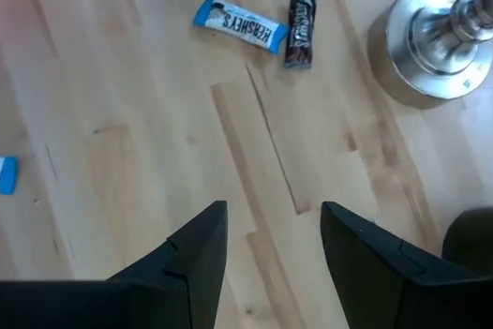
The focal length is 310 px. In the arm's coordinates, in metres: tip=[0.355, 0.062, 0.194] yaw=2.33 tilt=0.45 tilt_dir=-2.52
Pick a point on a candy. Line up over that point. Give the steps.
Candy: at (220, 15)
Where the gripper would land: (250, 202)
Gap right in the image ~ -0.032 m
Gap up in the image ~ 0.186 m
Image right, in the arm's axes = (cos(yaw), sin(yaw)) = (cos(2.33), sin(2.33)) = (-0.688, 0.725)
Image up, in the arm's axes = (-sin(yaw), cos(yaw)) = (-0.725, -0.688)
Move = gap right * image right + gap up * image up = -0.032 * (-0.688, 0.725) + 0.186 * (-0.725, -0.688) = (-0.113, -0.151) m
New position = tip + move = (0.355, 0.062) + (-0.113, -0.151) = (0.242, -0.089) m
Distance to move = sqrt((-0.113)**2 + (-0.151)**2) = 0.189 m
Already lined up (within 0.02 m)? 0.189 >= 0.02, so no
